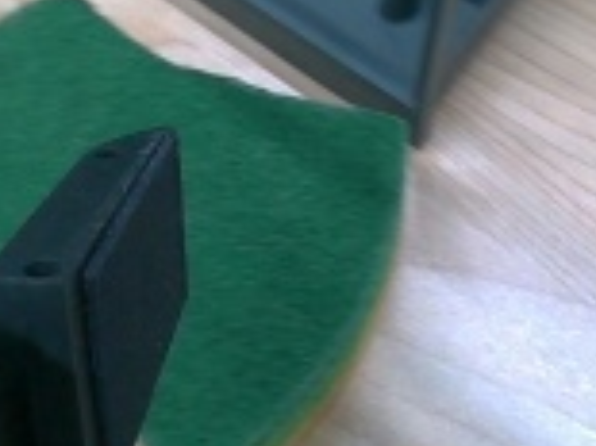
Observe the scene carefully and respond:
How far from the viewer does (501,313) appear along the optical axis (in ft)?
0.553

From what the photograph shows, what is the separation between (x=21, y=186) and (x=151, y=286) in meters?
0.079

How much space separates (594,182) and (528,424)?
0.056m

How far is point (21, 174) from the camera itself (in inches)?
6.39

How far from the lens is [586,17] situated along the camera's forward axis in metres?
0.201

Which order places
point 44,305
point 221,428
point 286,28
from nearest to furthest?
point 44,305, point 221,428, point 286,28

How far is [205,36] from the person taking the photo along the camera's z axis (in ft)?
0.670

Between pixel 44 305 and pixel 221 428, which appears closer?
pixel 44 305

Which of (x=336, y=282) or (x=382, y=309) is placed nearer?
(x=336, y=282)

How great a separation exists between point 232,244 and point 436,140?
61 mm

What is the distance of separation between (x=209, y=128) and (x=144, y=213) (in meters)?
0.071

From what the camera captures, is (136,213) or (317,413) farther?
(317,413)

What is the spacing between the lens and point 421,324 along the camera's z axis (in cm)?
16.8

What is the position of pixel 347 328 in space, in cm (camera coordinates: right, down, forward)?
(0.9, 1.8, 14.6)

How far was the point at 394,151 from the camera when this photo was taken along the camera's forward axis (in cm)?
15.5

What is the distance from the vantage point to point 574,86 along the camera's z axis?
0.629 feet

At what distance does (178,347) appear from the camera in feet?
0.473

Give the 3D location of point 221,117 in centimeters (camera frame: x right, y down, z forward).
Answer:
(-1.4, -2.1, 16.1)

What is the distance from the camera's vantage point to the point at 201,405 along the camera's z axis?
0.462ft

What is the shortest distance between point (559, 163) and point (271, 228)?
0.072 metres

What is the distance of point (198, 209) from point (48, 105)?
40 mm

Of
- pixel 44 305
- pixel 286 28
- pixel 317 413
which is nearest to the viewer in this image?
pixel 44 305

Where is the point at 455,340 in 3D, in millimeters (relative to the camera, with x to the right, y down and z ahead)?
(32, 23, 166)
